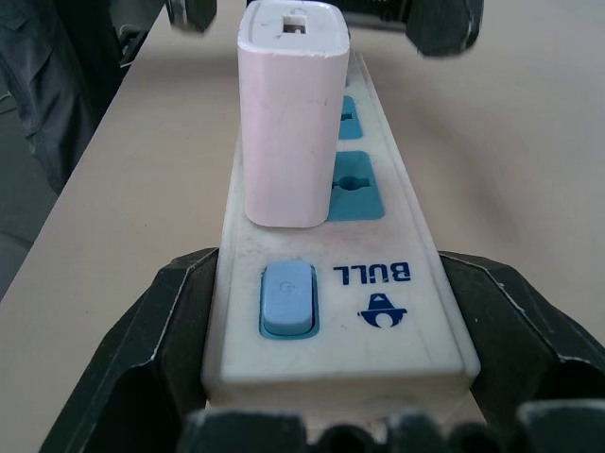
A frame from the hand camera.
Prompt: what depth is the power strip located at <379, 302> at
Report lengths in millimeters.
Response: 83 millimeters.

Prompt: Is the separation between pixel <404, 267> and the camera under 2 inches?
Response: No.

